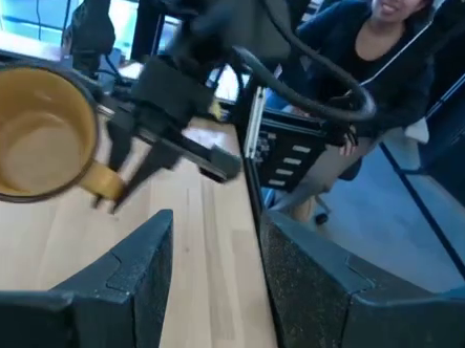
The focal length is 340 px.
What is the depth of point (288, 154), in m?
0.87
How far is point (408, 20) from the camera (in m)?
1.17
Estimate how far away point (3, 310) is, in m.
0.04
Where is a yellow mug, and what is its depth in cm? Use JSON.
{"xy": [24, 133], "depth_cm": 30.2}
